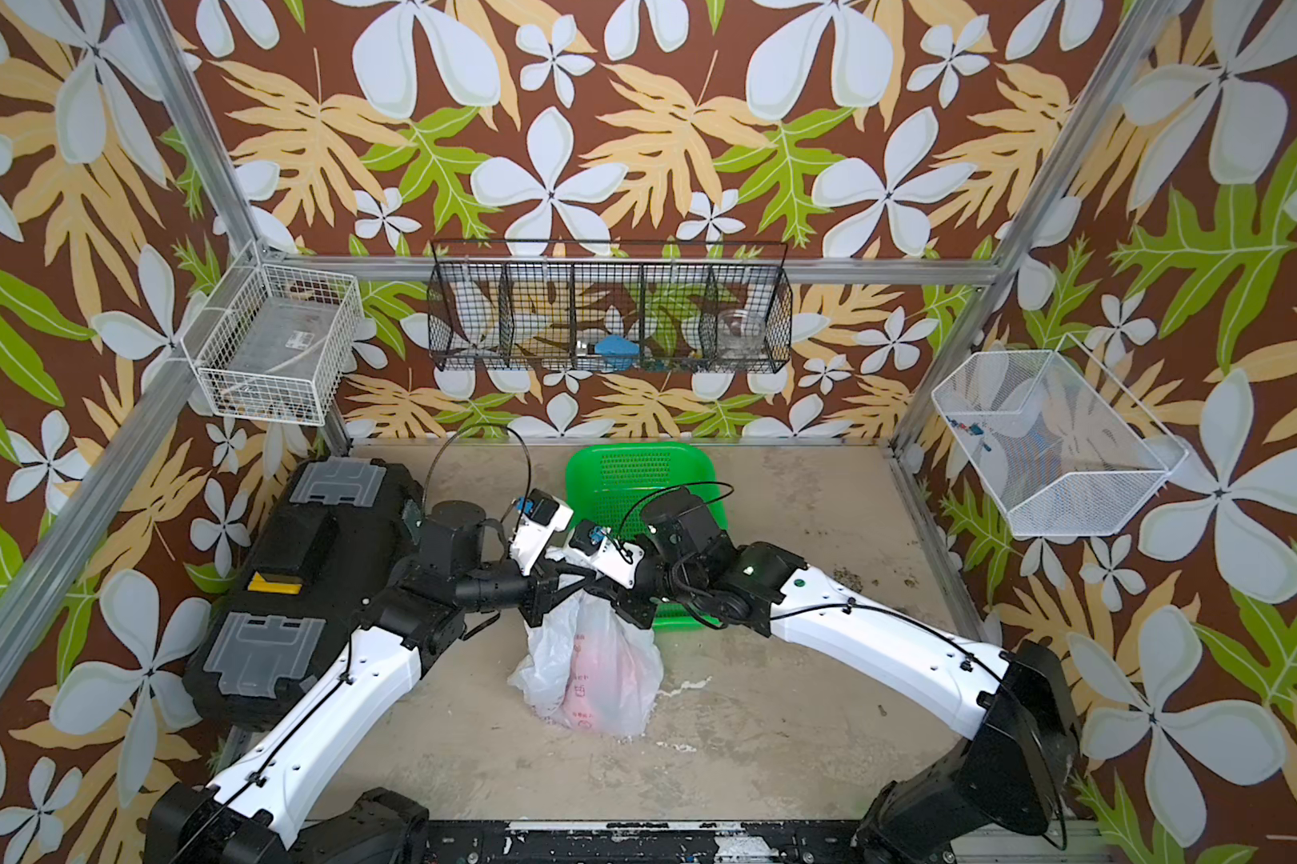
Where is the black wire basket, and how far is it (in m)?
(554, 306), 0.999 m
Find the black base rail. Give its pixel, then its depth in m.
(454, 855), 0.757 m
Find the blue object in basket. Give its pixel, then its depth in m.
(618, 350), 0.966 m
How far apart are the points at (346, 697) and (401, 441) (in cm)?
86.0
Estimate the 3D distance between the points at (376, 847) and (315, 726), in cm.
22.9
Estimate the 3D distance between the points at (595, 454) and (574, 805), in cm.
58.2
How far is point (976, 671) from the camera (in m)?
0.45
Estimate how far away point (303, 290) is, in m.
0.95
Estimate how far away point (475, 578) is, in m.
0.64
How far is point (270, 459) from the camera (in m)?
1.01
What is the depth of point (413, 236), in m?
0.92
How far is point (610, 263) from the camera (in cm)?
93.8
